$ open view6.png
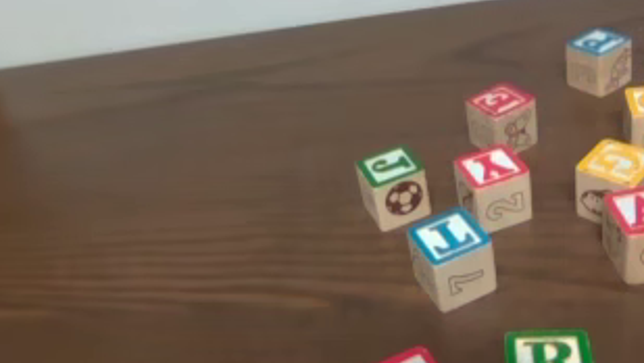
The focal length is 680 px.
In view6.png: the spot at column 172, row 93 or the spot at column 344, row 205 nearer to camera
The spot at column 344, row 205, I think.
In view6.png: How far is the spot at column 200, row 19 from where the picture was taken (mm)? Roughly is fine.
The camera is 646 millimeters from the spot at column 200, row 19.
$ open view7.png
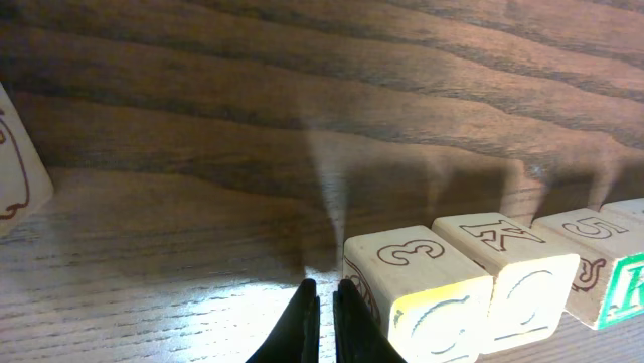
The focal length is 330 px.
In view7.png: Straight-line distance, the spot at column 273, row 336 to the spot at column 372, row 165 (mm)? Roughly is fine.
Best guess: 53 millimeters.
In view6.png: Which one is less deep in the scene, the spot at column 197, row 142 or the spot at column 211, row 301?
Pretty sure it's the spot at column 211, row 301.
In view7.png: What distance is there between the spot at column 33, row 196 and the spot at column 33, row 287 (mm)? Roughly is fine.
~28 millimeters
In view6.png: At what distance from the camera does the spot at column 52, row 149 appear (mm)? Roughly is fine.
535 millimeters from the camera.
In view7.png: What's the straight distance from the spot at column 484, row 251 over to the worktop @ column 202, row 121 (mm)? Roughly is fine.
Just about 82 millimeters.
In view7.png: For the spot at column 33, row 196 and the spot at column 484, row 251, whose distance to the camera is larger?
The spot at column 484, row 251 sits farther back.
